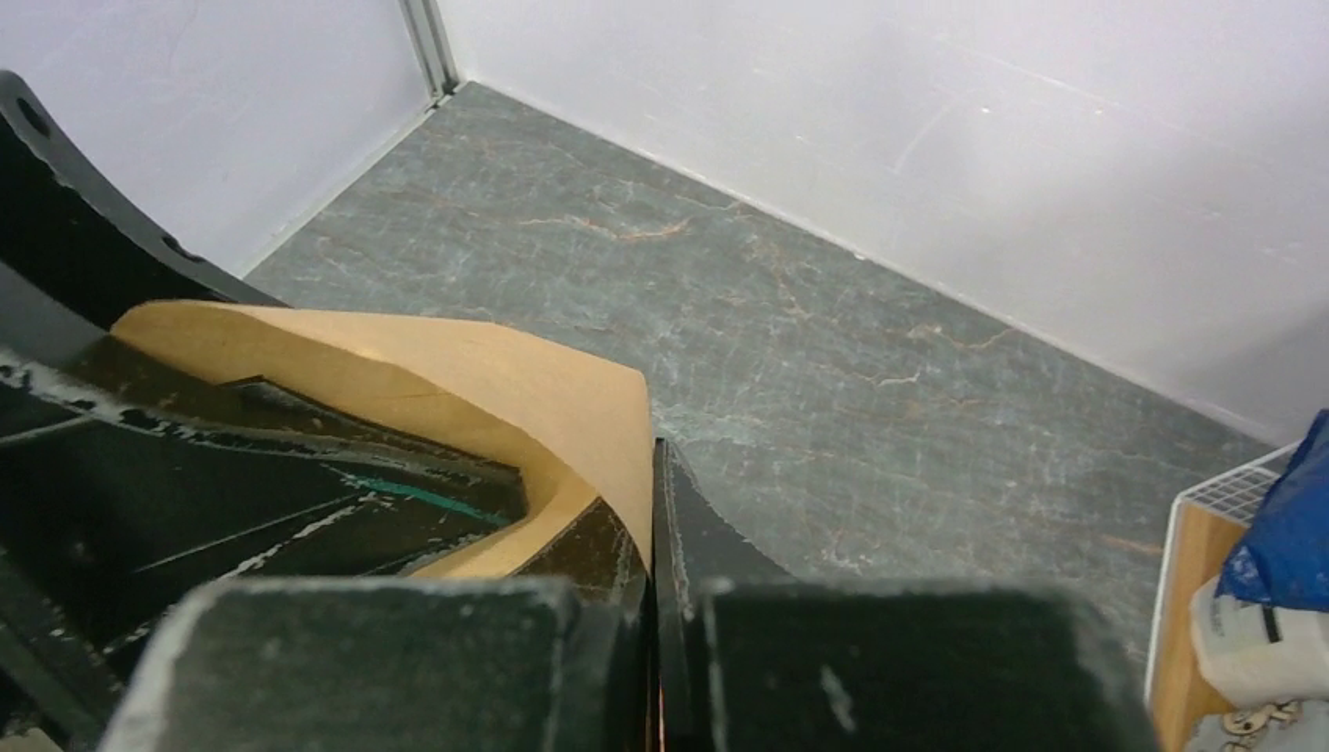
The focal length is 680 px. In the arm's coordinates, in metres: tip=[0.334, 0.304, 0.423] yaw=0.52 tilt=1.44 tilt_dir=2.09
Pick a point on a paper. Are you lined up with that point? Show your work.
Paper: pixel (427, 383)
Going straight down, the gripper lands at: (650, 691)
Error right in the image ≈ -0.043 m
Error up in the image ≈ 0.003 m
Image right, in the arm's axes = (cos(yaw), sin(yaw)) = (cos(0.52), sin(0.52)) = (0.868, 0.497)
Image up, in the arm's axes = (-sin(yaw), cos(yaw)) = (-0.497, 0.868)
Move = error right · image right + error up · image up = -0.043 · (0.868, 0.497) + 0.003 · (-0.497, 0.868) = (-0.039, -0.019) m
Goal = tip + move = (0.334, 0.304) + (-0.039, -0.019) = (0.295, 0.285) m
Length of the move = √((-0.039)² + (-0.019)²) = 0.043 m
Lined up (within 0.02 m)? 0.043 ≥ 0.02, so no
